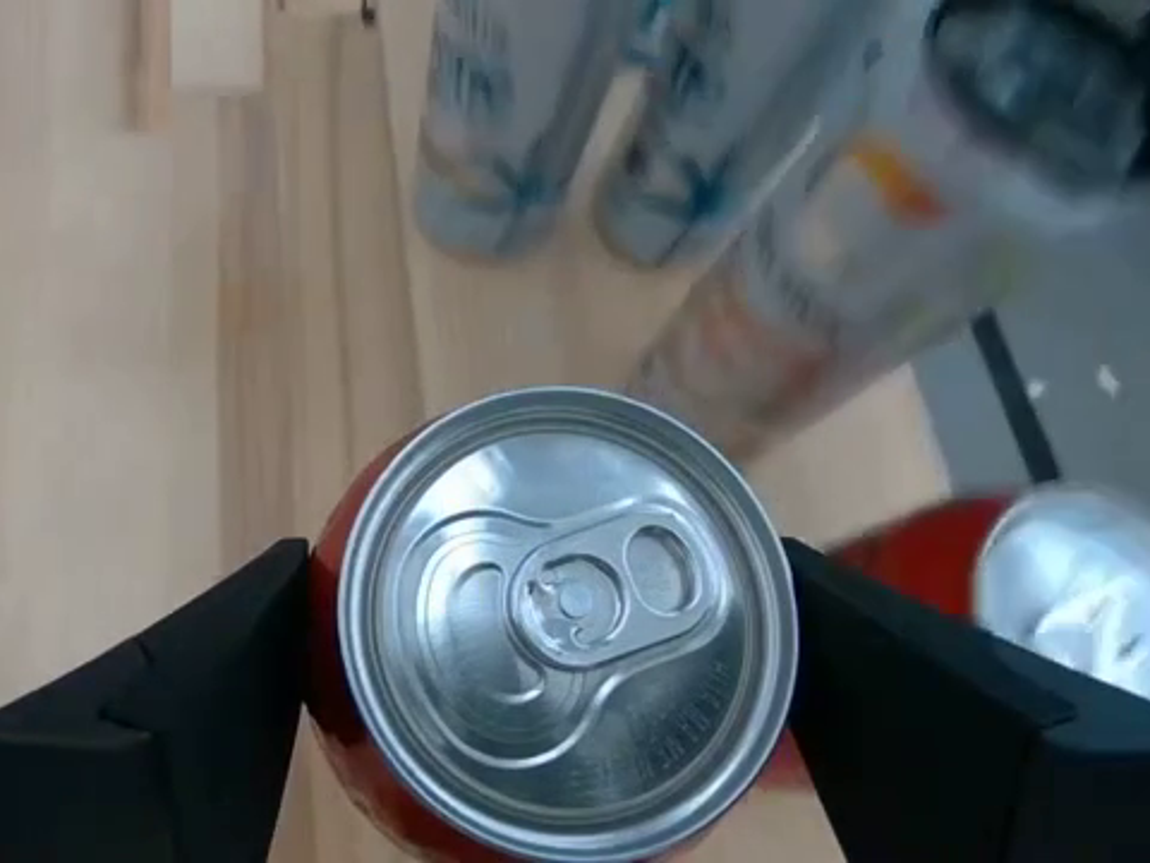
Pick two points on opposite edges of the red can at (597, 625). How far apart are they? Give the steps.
Physical span ≈ 5.4 cm
Opposite edges: (334, 625), (796, 625)
Span in pixels = 796 - 334 = 462 px
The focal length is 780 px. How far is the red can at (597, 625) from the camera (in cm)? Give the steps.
Distance from the camera = focal length · physical span / span in pixels = 780 · 5.4 / 462 = 9.1 cm
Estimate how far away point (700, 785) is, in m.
0.088
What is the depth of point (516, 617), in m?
0.093
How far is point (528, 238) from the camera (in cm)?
28.8
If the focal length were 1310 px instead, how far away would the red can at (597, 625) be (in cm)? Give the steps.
Distance from the camera = focal length · physical span / span in pixels = 1310 · 5.4 / 462 = 15.3 cm
